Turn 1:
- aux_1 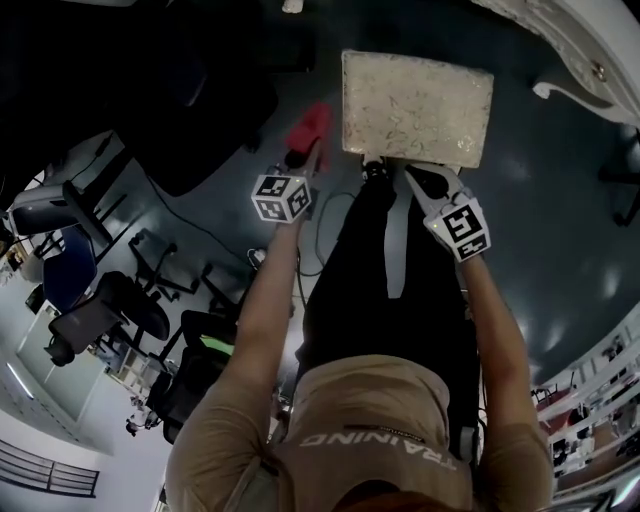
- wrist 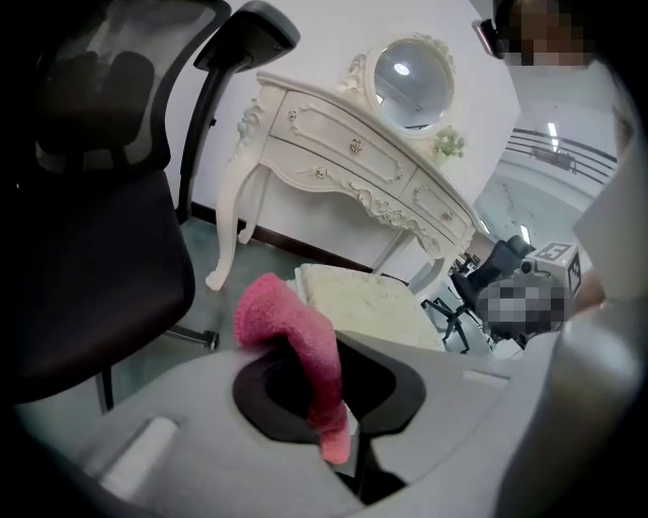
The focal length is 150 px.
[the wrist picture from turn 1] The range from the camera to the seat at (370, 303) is 285 millimeters.
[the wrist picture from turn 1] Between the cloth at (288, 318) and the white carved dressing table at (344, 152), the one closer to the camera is the cloth.
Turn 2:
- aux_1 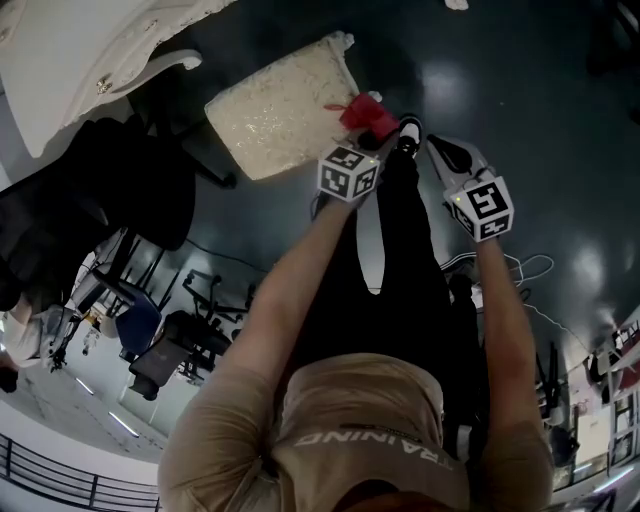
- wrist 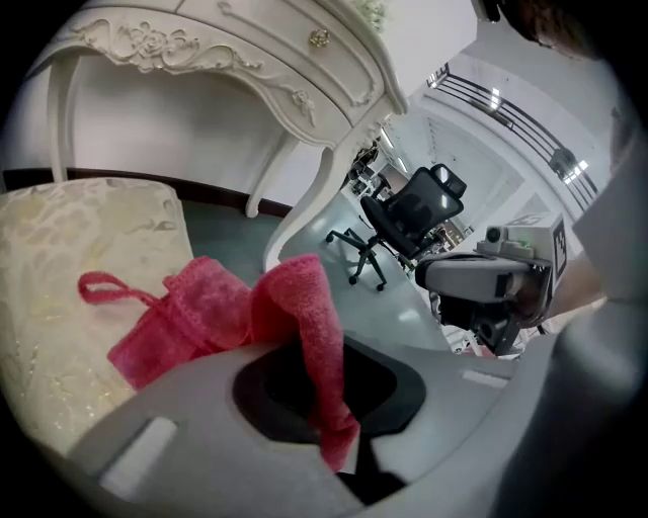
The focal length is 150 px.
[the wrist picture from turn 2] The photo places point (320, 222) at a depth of 1368 millimeters.
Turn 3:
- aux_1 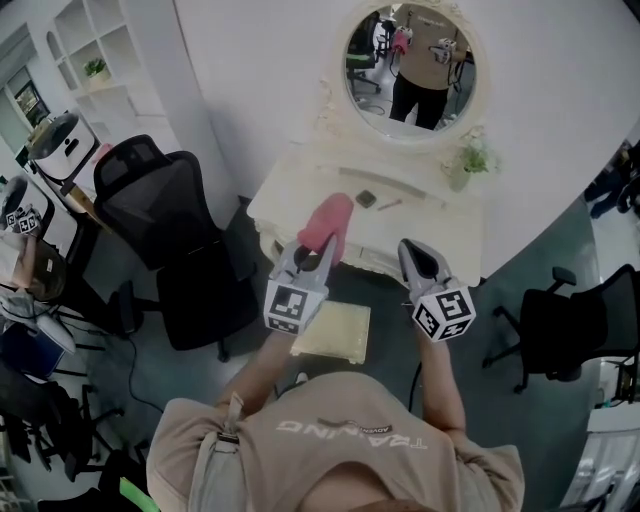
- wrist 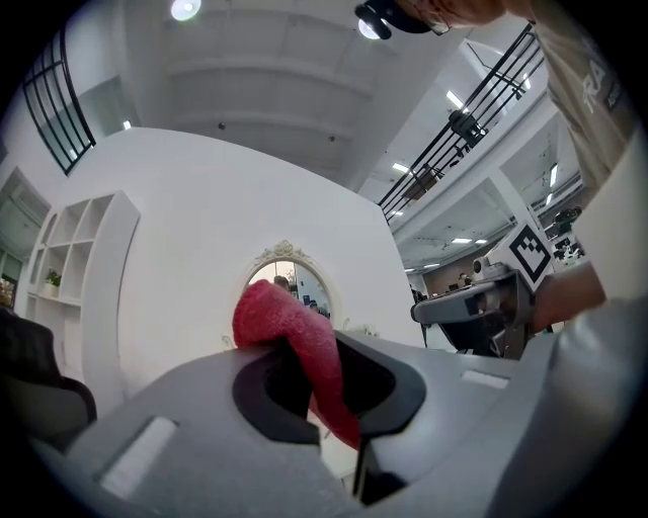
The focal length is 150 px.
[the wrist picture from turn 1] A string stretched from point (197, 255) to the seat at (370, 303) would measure 835 millimeters.
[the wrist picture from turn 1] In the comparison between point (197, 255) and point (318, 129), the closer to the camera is point (318, 129).
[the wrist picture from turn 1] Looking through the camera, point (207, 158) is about 652 millimeters away.
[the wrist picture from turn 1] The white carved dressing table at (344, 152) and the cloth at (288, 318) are 395 millimeters apart.
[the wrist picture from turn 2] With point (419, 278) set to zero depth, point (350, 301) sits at 839 millimeters.
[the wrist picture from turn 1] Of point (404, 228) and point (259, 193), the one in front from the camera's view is point (404, 228).
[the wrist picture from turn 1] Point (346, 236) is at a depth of 1014 millimeters.
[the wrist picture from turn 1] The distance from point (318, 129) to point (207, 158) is 794 millimeters.
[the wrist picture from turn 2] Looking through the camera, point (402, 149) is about 5020 millimeters away.
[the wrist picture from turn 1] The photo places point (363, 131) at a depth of 309 millimeters.
